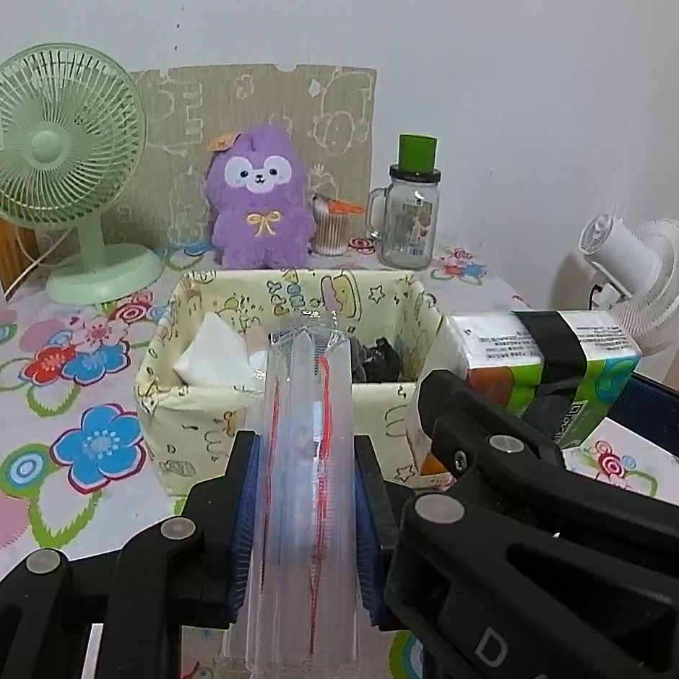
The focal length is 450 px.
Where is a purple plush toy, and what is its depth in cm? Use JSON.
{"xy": [256, 185], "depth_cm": 56.3}
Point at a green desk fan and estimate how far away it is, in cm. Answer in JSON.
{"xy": [55, 126], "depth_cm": 37.0}
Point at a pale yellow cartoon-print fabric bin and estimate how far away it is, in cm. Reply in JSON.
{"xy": [187, 423], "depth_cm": 23.4}
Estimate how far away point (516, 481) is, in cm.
6.6
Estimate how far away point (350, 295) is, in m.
0.364
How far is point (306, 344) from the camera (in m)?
0.128
